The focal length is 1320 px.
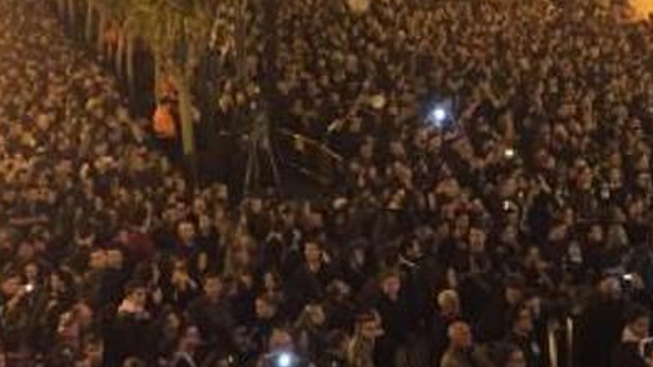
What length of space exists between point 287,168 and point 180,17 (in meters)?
2.85

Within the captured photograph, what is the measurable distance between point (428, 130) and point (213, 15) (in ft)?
12.9

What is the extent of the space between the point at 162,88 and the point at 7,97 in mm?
3032

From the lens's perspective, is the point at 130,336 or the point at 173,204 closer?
the point at 130,336

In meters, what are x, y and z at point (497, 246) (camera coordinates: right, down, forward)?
(1.44, 0.53, 11.11)

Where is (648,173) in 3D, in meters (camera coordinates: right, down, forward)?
(3.16, -0.09, 12.80)

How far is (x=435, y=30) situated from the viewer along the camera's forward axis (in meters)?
21.7

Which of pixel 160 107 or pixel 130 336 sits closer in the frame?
pixel 130 336

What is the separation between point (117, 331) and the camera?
9.79 metres

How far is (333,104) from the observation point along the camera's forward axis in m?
18.4

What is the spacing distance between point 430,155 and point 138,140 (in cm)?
400

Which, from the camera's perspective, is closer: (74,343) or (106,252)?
(74,343)

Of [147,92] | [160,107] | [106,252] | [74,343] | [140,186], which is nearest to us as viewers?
[74,343]

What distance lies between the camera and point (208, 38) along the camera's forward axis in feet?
57.9

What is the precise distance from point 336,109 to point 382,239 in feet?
22.6

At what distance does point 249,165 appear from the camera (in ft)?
55.3

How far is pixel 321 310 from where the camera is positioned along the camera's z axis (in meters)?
9.48

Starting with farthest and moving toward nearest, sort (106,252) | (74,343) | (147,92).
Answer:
(147,92)
(106,252)
(74,343)

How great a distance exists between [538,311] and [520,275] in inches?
27.7

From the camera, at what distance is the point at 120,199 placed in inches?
521

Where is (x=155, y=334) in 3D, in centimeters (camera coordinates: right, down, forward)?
(-123, 109, 970)

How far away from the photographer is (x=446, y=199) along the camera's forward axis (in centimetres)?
1221

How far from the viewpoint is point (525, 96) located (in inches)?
666
